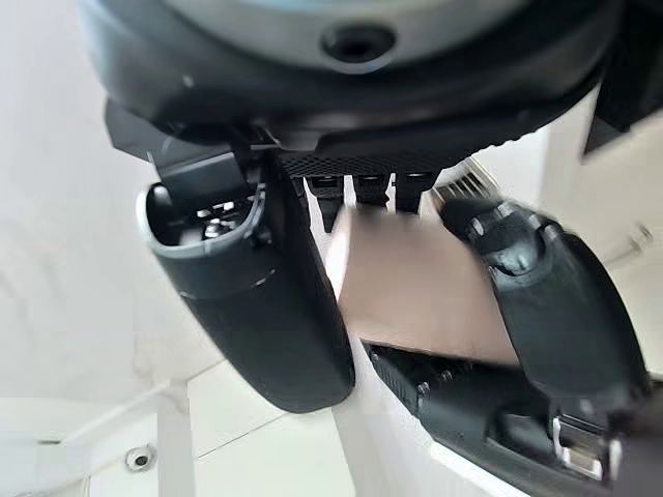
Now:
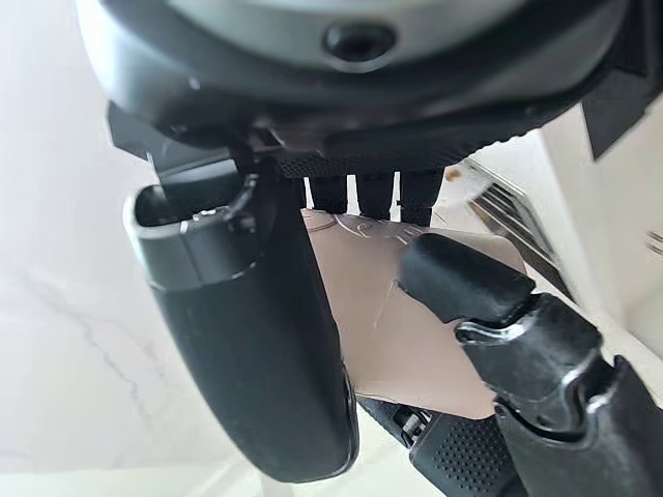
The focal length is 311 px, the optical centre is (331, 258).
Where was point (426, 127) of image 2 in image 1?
on the gripper
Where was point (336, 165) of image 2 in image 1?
on the gripper
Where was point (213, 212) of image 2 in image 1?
moved
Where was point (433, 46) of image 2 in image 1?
on the gripper
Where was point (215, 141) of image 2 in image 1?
on the gripper
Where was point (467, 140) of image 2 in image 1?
on the gripper
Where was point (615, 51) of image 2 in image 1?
on the gripper
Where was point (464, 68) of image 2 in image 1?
on the gripper
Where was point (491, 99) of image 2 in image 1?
on the gripper
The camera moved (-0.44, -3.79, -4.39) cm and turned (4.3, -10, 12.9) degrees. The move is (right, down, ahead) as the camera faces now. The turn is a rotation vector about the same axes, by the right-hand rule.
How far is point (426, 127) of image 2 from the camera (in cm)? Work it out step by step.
Same point in image 1: it moves with the camera, so can't triangulate
Estimated depth ≈ 5.6 cm
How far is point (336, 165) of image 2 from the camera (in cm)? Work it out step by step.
Same point in image 1: it moves with the camera, so can't triangulate
Estimated depth ≈ 8.4 cm
